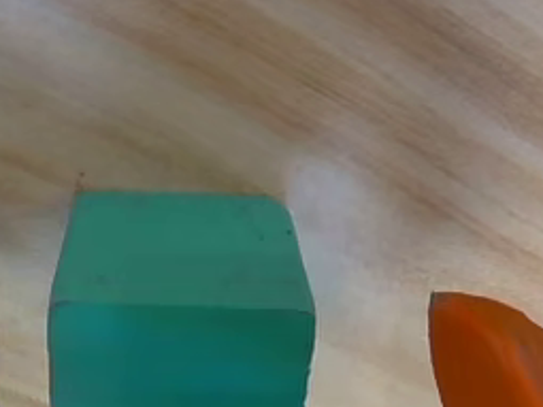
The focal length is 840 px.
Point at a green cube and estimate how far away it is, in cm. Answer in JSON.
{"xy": [184, 299], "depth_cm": 12.6}
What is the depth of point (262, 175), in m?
0.157
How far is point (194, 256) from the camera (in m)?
0.138
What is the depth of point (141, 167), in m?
0.157
